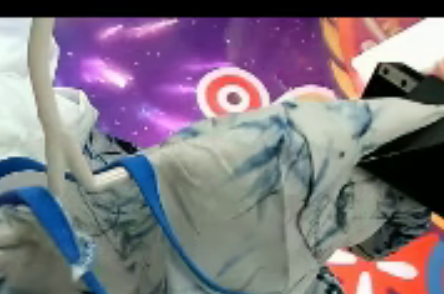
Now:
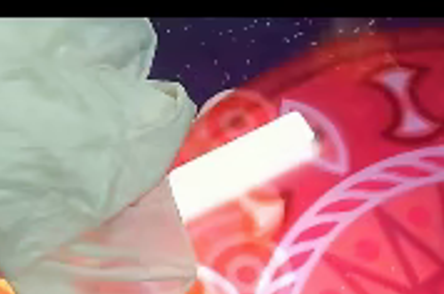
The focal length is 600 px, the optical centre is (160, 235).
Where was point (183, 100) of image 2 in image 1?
[85, 105]
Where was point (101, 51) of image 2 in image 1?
[6, 61]
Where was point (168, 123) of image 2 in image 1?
[71, 126]
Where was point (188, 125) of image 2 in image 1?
[90, 128]
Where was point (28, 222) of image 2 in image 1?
out of view
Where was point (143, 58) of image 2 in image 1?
[46, 69]
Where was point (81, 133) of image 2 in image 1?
out of view
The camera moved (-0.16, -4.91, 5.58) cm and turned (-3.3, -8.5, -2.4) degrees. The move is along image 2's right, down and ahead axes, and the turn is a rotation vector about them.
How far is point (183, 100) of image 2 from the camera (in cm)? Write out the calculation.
In image 1: (85, 105)
Lens distortion: small
With the camera's turn undone = (85, 105) rotated by (3.3, 8.5, 2.4) degrees = (180, 68)
Parallax in y = 68 − 100 = -32 px
Pixels from centre = 68 − 235 = -167 px
Depth = (focal length × move down − pixels from centre × move ahead) ÷ parallax = (600 × (-4.91) − (-167) × 5.58) ÷ (-32) = (-2946 − (-931.86)) ÷ (-32) = -2014.14 ÷ (-32) = 62.9 cm
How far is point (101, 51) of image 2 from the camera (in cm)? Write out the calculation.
In image 1: (6, 61)
Lens distortion: small
With the camera's turn undone = (6, 61) rotated by (3.3, 8.5, 2.4) degrees = (104, 23)
Parallax in y = 23 − 51 = -28 px
Pixels from centre = 23 − 235 = -212 px
Depth = (focal length × move down − pixels from centre × move ahead) ÷ parallax = (600 × (-4.91) − (-212) × 5.58) ÷ (-28) = (-2946 − (-1182.96)) ÷ (-28) = -1763.04 ÷ (-28) = 63.0 cm
